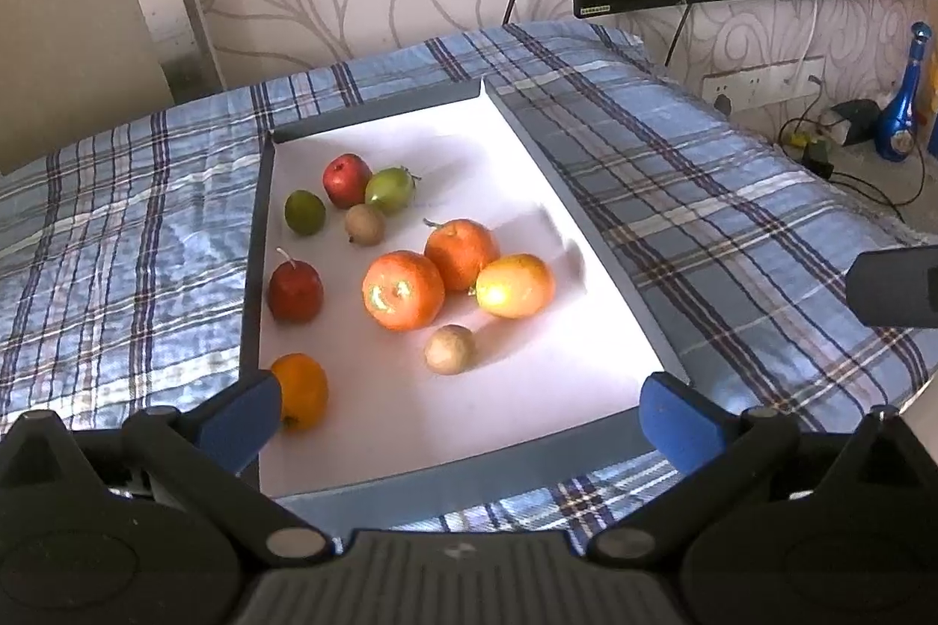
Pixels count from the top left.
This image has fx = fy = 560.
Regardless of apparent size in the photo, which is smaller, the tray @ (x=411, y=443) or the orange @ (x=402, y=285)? orange
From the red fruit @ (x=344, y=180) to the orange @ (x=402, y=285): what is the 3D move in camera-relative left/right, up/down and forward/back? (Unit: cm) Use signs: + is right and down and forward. +4.8, +6.1, -9.4
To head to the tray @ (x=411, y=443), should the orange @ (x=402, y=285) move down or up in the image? down
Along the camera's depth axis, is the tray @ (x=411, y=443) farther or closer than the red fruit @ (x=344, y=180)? closer
